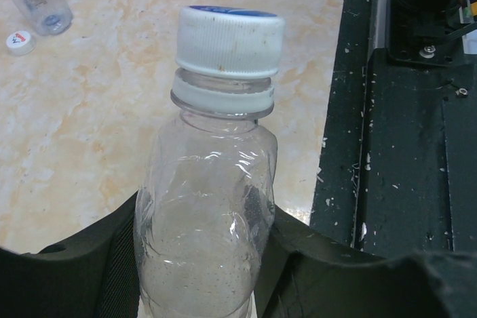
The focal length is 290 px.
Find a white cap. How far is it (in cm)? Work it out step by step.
Position in the image: (21, 43)
Edge pixels: (9, 48), (33, 36)
Apparent span = √((33 - 9)² + (48 - 36)²) = 27 px
Physical span ≈ 3.2 cm
Distance = focal length · physical span / apparent span = 290 · 3.2 / 27 = 34.4 cm
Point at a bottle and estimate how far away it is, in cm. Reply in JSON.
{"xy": [205, 219], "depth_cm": 8.6}
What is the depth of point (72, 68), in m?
0.35
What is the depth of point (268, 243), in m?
0.10
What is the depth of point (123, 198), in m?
0.26
